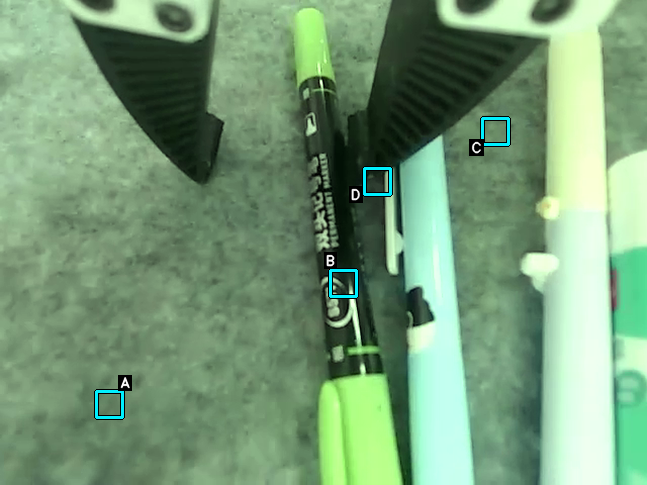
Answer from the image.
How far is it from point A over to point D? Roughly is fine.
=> 3 inches
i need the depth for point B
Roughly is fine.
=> 4 inches
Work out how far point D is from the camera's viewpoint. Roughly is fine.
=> 5 inches
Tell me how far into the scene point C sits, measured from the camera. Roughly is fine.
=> 5 inches
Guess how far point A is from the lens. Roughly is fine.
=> 4 inches
